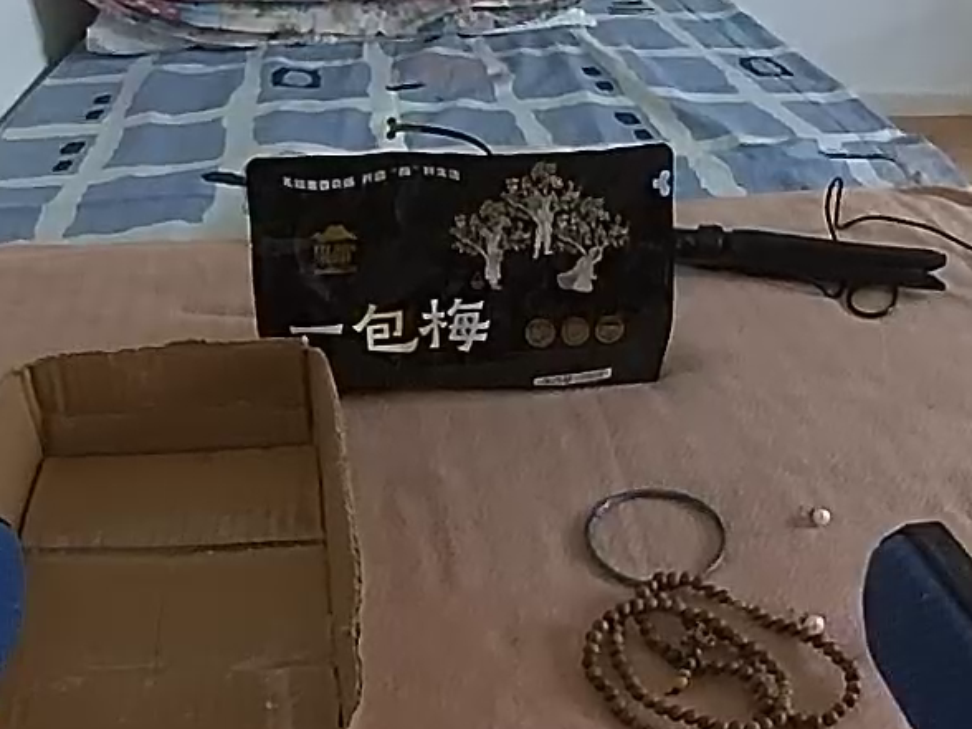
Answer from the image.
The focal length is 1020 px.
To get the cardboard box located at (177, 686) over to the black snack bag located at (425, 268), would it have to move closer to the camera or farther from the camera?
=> farther
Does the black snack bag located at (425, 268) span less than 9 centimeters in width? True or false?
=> false
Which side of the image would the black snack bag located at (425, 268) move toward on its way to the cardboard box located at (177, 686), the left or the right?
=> left
